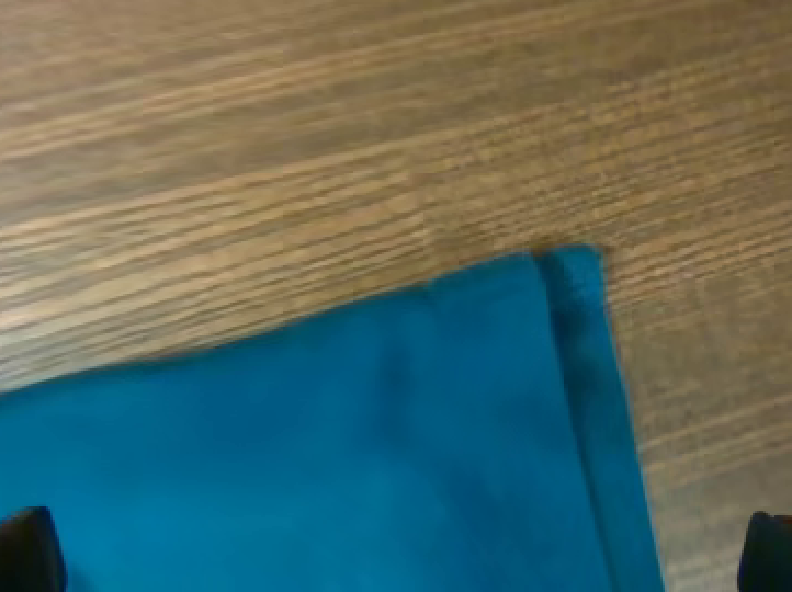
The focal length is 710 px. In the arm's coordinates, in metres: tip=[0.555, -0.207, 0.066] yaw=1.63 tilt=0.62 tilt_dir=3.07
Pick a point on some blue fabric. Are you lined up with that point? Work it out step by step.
Blue fabric: pixel (343, 487)
Spot straight below the gripper: (389, 490)
Offset right in the image ≈ -0.011 m
Offset up in the image ≈ 0.001 m
Image right, in the arm's axes = (cos(yaw), sin(yaw)) = (cos(1.63), sin(1.63)) = (-0.059, 0.998)
Image up, in the arm's axes = (-sin(yaw), cos(yaw)) = (-0.998, -0.059)
Move = offset right · image right + offset up · image up = -0.011 · (-0.059, 0.998) + 0.001 · (-0.998, -0.059) = (0.000, -0.011) m
Target = tip + move = (0.555, -0.207) + (0.000, -0.011) = (0.555, -0.218) m
Distance to move = √(0.000² + (-0.011)²) = 0.011 m
Lined up (within 0.02 m)? 0.011 < 0.02, so yes
